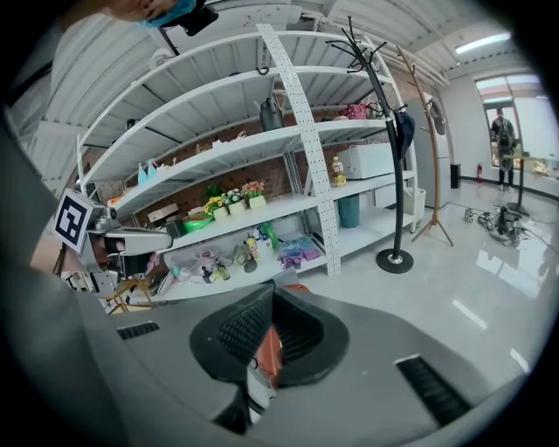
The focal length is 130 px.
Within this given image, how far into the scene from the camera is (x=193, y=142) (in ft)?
3.59

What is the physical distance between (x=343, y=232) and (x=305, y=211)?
427 mm

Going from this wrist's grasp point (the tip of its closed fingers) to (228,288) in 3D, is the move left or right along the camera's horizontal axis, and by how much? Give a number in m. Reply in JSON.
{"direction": "left", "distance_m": 0.348}

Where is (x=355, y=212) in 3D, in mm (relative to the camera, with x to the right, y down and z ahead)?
(686, -100, 1049)

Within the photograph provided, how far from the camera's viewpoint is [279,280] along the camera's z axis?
1.676 ft

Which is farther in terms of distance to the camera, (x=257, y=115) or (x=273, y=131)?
(x=257, y=115)

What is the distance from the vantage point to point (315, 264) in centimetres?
88.5

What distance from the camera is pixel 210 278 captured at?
3.058 feet

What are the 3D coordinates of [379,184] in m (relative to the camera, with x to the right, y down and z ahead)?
(0.736, -0.284, 0.790)

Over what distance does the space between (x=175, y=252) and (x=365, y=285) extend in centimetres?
197.5

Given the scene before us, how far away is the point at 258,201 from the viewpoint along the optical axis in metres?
0.96

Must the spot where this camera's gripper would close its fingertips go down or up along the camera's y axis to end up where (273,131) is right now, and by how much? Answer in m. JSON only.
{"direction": "up", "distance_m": 0.547}

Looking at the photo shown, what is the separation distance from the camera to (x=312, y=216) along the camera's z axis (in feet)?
4.57

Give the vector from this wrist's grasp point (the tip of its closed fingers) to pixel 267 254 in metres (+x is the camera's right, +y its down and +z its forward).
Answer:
(-0.068, 0.192, 0.939)

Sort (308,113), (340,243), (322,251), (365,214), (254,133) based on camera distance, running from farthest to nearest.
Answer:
(365,214), (254,133), (322,251), (340,243), (308,113)

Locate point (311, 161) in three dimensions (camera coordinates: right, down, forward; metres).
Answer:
(0.193, -0.354, 0.689)

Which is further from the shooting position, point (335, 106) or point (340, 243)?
point (335, 106)

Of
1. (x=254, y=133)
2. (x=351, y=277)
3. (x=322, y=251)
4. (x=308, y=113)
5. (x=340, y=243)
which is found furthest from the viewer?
(x=254, y=133)

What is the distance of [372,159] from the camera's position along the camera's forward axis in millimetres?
798

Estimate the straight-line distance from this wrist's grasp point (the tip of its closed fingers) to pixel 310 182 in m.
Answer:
0.85

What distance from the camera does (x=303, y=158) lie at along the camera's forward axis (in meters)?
1.27

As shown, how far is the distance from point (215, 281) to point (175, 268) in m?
0.52

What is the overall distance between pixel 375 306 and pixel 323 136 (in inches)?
49.52

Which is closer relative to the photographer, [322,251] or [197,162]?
[197,162]

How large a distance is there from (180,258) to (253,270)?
113.2 cm

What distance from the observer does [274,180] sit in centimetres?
133.2

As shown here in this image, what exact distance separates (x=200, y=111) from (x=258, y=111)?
50.5cm
